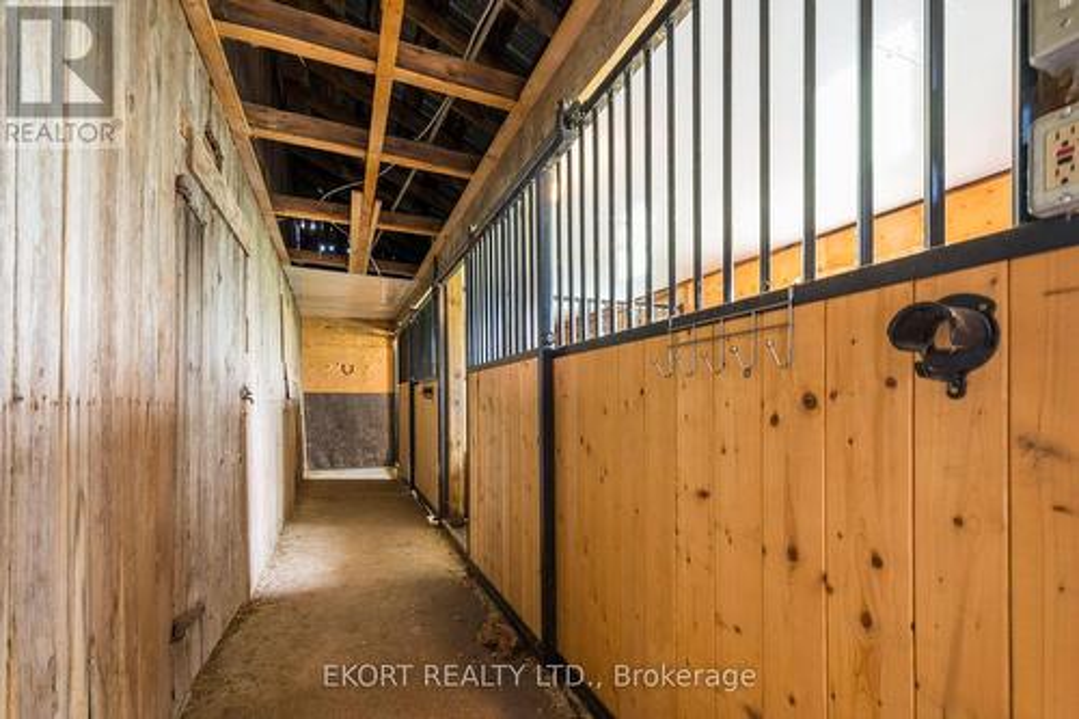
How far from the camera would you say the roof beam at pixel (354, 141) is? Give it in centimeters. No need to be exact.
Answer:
I'd estimate 359 centimeters.
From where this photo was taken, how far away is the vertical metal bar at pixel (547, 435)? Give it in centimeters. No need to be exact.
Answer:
It's roughly 275 centimeters from the lens.
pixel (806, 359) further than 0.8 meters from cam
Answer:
yes
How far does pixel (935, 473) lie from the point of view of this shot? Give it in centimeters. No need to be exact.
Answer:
Maybe 130 centimeters.
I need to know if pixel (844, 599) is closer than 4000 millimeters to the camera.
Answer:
yes
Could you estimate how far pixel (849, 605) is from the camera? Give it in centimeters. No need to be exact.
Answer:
Roughly 144 centimeters.
